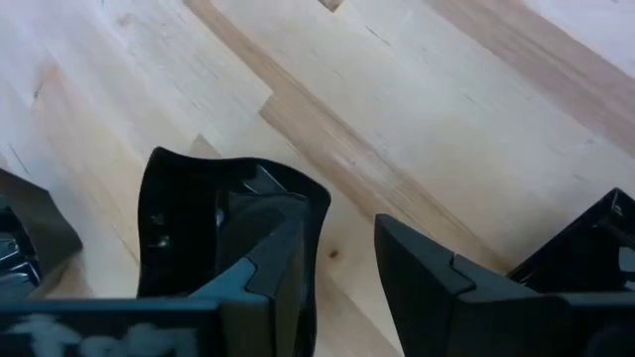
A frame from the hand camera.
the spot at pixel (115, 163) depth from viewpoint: 0.195 metres
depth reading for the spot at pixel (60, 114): 0.214 metres
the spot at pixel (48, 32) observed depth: 0.215 metres
